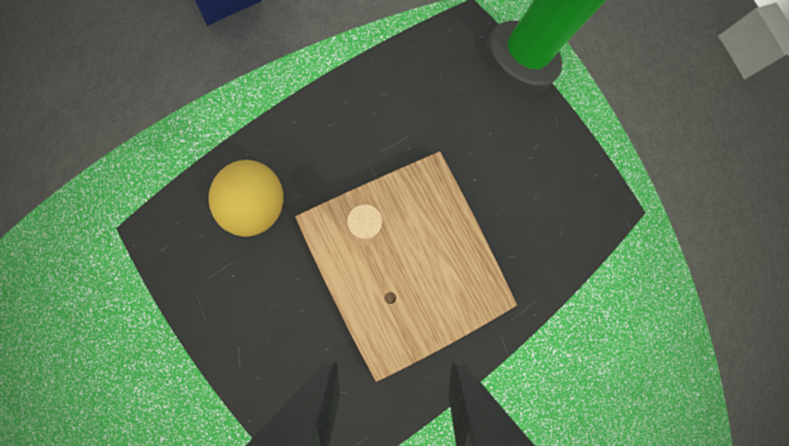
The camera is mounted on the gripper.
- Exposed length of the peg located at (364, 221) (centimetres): 5 cm
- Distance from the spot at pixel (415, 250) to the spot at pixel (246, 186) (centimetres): 15 cm
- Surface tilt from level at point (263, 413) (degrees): 0 deg
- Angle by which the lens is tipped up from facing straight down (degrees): 11 deg
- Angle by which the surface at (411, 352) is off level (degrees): 0 deg
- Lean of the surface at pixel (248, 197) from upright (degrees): 67 deg
